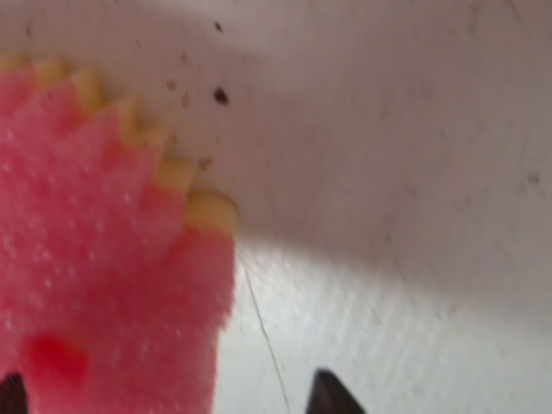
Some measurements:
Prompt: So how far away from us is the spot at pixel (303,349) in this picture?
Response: The spot at pixel (303,349) is at a depth of 145mm.

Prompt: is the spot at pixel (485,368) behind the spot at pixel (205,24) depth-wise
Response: Yes.

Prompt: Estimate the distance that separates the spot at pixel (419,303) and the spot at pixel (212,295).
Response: From the spot at pixel (419,303) to the spot at pixel (212,295) it is 63mm.

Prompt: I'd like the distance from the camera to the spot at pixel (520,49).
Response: The camera is separated from the spot at pixel (520,49) by 119mm.

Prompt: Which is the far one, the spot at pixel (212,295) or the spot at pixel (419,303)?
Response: For the spot at pixel (212,295) versus the spot at pixel (419,303), the deeper object is the spot at pixel (419,303).

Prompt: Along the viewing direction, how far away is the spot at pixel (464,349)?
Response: Measured from the camera, the spot at pixel (464,349) is 147mm away.

